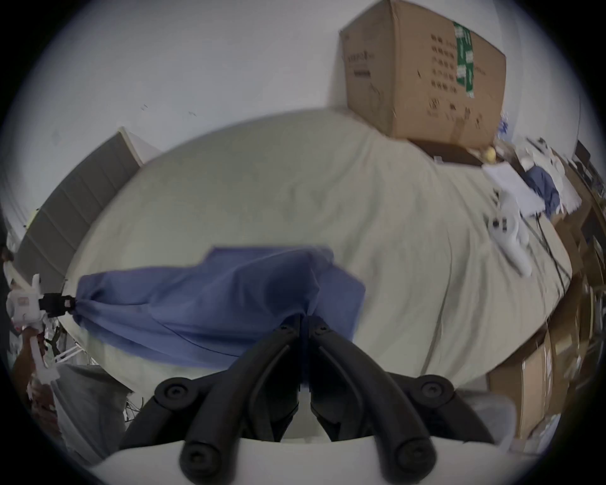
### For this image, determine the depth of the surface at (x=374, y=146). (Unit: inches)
It's 16.1 in away.

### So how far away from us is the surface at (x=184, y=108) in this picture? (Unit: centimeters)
I'd say 73.6 cm.

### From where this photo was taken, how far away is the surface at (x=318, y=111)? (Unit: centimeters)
Around 77.1 cm.

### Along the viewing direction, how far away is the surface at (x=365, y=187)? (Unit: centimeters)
Close to 29.9 cm.

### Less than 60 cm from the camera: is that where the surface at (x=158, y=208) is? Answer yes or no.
Yes.

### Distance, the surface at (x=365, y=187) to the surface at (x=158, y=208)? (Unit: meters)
I'd say 0.500 m.

